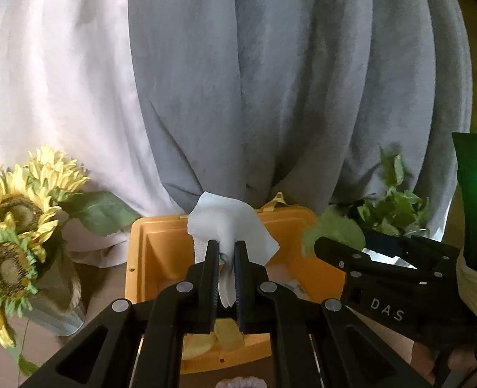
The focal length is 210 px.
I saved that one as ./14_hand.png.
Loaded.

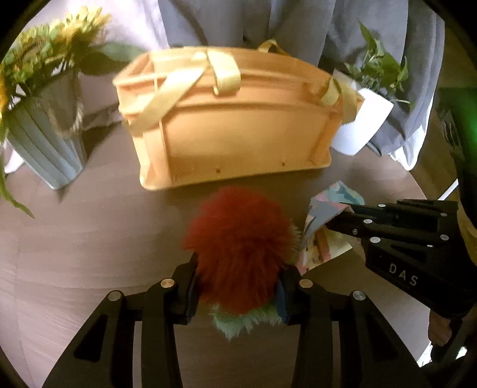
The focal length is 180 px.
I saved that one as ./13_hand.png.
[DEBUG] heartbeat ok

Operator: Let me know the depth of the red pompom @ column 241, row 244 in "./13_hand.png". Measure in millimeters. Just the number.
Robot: 92
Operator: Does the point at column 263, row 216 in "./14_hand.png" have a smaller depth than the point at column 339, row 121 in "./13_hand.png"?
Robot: nope
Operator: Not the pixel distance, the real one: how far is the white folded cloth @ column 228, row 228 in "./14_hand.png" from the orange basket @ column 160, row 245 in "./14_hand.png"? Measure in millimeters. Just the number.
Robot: 183
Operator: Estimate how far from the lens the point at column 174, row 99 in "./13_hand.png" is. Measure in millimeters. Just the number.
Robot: 121
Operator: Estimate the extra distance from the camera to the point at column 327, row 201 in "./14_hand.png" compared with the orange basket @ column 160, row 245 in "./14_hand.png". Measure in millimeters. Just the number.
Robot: 85
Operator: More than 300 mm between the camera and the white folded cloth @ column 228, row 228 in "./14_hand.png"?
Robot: nope
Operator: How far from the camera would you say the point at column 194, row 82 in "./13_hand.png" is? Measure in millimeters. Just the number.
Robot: 115
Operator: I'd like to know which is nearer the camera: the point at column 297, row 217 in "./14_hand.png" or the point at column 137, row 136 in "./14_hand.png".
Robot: point at column 137, row 136 in "./14_hand.png"
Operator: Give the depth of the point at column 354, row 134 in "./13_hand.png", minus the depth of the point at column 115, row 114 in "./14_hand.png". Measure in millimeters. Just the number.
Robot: 49
